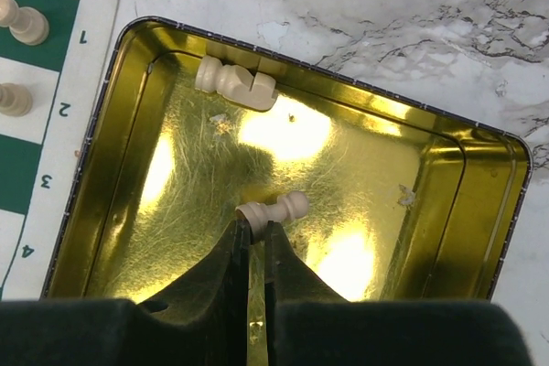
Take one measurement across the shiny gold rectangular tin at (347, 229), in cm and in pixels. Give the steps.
Physical span ≈ 17.1 cm
Edge pixels: (83, 150), (497, 275)
Span in pixels = √((497 - 83)² + (275 - 150)²) = 432 px
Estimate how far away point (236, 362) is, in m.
0.090
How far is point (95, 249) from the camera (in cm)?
19.0
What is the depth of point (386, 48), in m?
0.206
